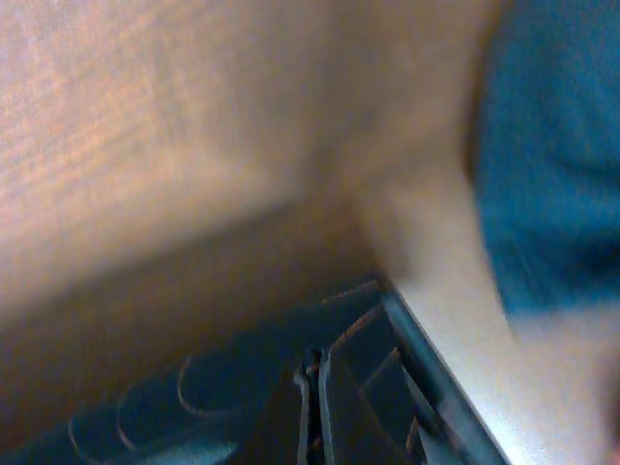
[request] How much further from the camera does point x=34, y=395 appear to be than the navy-blue garment at pixel x=601, y=142?
[reply] 5.5 centimeters
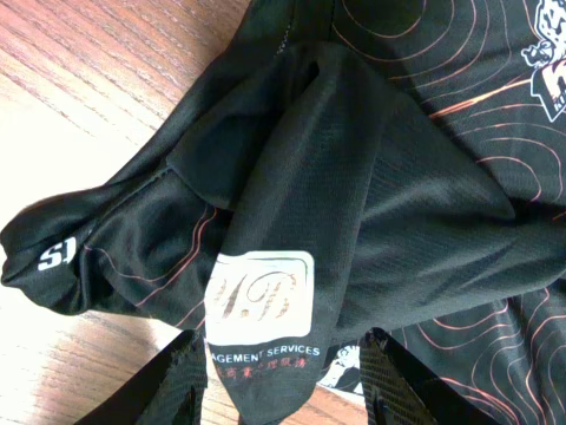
[request] How much further from the camera does the jersey at pixel x=376, y=202 appear to be than point x=341, y=157?
[reply] 2.4 centimeters
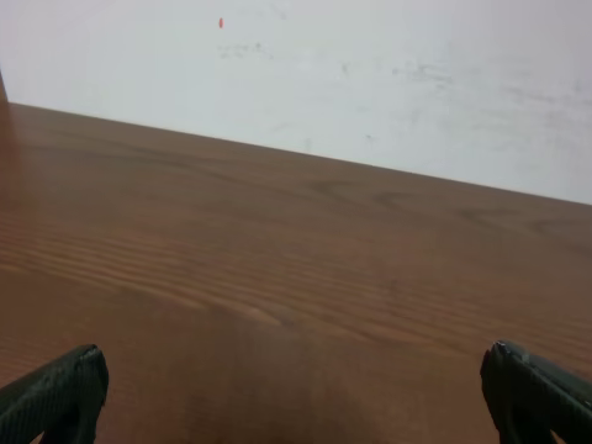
[request] How much further from the camera does the white wall at pixel x=392, y=74 appear to be than point x=326, y=268?
[reply] 14.2 centimeters
